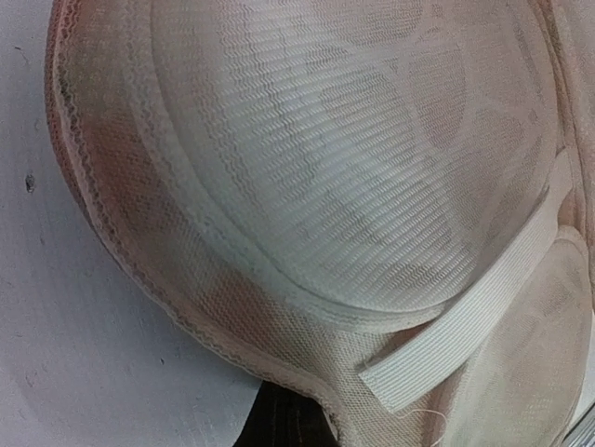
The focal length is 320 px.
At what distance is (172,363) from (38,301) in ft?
0.155

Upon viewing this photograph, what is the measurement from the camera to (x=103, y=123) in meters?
0.077

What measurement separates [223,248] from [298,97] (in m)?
0.048

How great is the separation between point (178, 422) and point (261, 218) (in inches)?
2.98

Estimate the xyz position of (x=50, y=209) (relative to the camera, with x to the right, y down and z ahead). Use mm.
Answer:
(-72, -3, 78)

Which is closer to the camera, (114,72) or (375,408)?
(114,72)

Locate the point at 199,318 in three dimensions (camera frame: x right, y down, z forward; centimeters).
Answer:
(-2.7, 3.0, 8.9)

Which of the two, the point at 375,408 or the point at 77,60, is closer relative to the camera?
the point at 77,60

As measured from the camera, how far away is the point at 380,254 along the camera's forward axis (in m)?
0.095

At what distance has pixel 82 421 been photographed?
0.259ft

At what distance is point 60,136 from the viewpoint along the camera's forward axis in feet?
0.242

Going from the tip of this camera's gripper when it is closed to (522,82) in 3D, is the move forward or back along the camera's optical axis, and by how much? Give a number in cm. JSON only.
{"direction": "forward", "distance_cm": 3.1}

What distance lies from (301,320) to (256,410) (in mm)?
30

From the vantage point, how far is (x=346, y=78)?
0.299ft

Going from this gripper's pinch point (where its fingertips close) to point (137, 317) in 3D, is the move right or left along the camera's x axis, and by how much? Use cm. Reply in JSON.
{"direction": "left", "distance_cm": 4.6}

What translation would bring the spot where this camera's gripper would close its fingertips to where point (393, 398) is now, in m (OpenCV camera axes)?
(0.037, 0.009, 0.001)

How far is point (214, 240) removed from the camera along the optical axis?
0.088m

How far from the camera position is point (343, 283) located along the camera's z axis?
0.303 feet

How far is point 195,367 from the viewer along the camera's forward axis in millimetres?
93

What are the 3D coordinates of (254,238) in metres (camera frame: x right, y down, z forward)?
(-0.010, 0.006, 0.089)

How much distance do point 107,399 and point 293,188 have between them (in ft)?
0.299

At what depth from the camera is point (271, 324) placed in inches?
3.51

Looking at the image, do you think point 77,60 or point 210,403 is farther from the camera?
point 210,403

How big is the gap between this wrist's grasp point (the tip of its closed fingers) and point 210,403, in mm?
28
